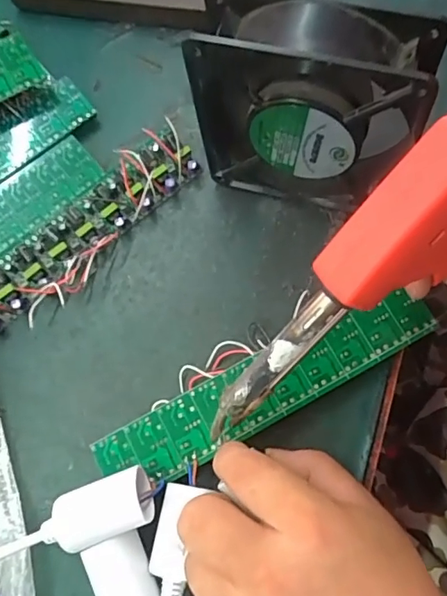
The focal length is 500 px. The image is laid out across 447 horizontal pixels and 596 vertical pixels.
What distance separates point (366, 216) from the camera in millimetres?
201

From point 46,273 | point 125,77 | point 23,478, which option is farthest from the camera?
point 125,77

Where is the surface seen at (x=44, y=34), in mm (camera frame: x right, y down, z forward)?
(-140, -208, 410)

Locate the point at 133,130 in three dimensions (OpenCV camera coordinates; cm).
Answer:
(-6.5, -12.2, 37.4)

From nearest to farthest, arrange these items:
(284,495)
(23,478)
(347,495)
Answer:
(284,495), (347,495), (23,478)

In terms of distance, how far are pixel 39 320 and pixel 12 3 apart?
0.270 meters

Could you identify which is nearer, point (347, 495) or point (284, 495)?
point (284, 495)

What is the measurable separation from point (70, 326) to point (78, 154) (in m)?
0.118

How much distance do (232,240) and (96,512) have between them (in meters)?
0.179

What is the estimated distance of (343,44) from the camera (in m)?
0.231

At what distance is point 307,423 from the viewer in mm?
292

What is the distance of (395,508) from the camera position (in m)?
0.393

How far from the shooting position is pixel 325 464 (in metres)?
0.254

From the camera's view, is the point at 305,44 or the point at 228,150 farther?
the point at 228,150

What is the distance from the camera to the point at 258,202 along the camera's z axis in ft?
1.114

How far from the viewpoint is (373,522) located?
0.718 ft

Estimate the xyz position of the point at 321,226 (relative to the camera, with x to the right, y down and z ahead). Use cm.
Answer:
(6.5, -4.7, 32.7)

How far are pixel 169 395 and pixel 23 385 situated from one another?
9.2 centimetres

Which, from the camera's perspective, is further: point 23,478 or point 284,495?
point 23,478

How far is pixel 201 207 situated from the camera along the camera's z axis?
1.123 ft

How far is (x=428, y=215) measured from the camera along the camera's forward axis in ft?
0.614

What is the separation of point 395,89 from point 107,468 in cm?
24.0

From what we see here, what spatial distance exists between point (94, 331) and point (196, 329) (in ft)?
0.211
